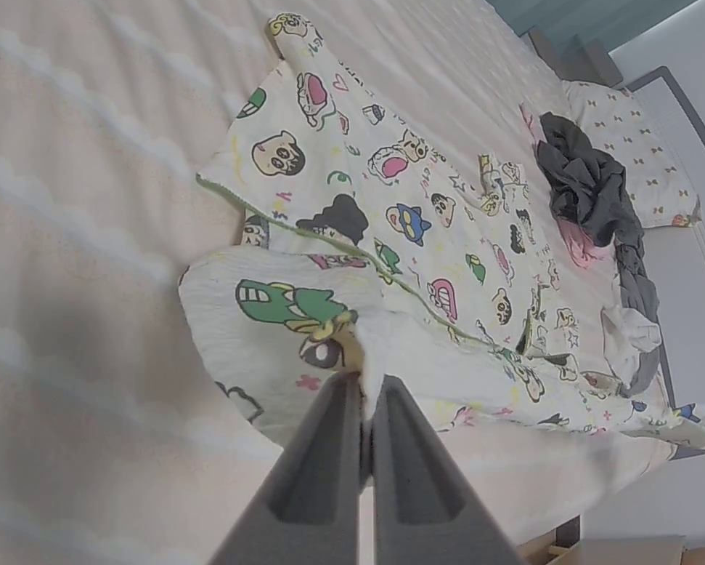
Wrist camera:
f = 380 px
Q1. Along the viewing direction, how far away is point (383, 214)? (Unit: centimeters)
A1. 35.3 cm

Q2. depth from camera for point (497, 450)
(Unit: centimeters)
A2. 38.7 cm

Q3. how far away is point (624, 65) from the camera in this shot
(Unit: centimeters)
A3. 141.2 cm

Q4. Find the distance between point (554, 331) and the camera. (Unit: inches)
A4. 20.8 in

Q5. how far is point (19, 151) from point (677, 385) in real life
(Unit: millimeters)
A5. 1546 mm

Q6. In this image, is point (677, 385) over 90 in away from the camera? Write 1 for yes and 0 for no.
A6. 0

